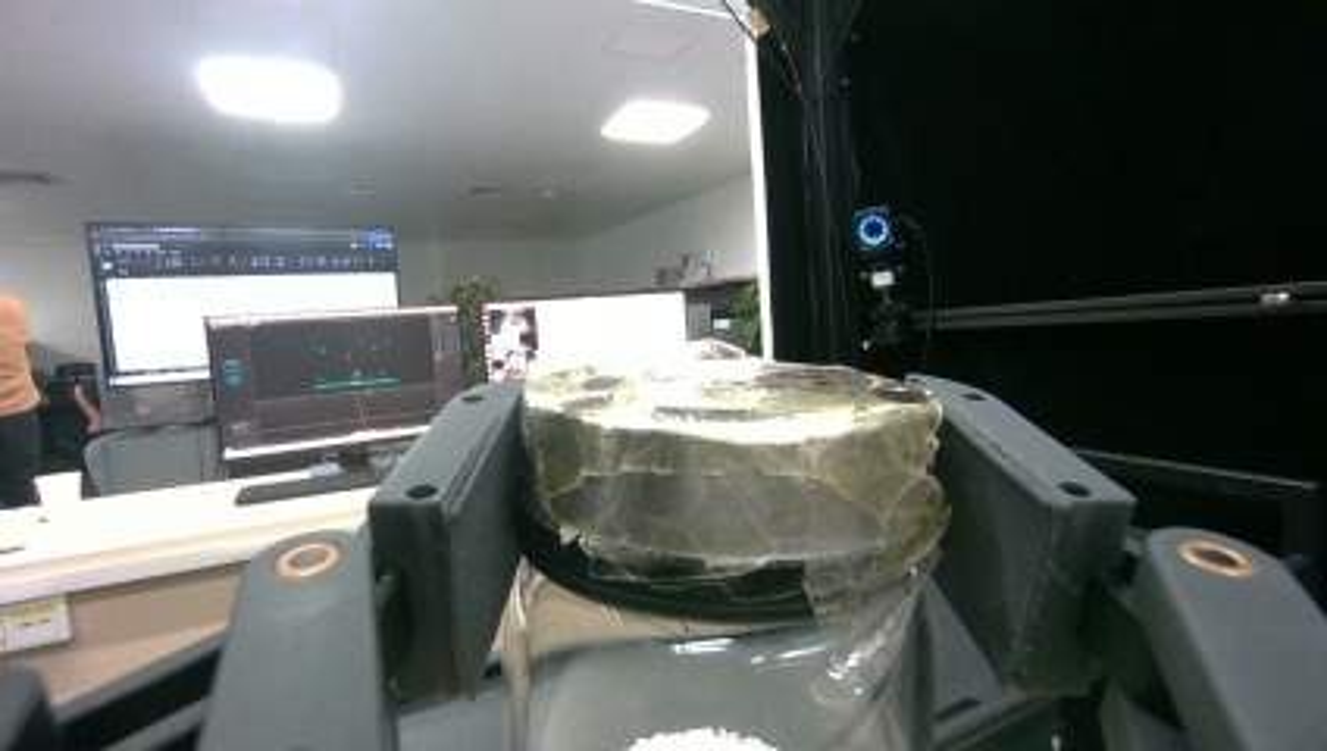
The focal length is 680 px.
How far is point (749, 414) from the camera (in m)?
0.08
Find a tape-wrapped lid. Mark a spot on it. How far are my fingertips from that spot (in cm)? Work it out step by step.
Where the fingertips would meet: pixel (720, 422), depth ≈ 11.4 cm
Tape-wrapped lid: pixel (733, 464), depth ≈ 7.3 cm
Ahead = object depth - fingertip depth = 7.3 - 11.4 = -4.1 cm
Right of the fingertips ≈ -0.2 cm
Down from the fingertips ≈ 0.2 cm
Distance = sqrt(ahead^2 + right^2 + down^2) = sqrt((-4.1)^2 + (-0.2)^2 + 0.2^2) = 4.1 cm
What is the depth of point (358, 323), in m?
1.69
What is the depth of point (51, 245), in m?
4.03
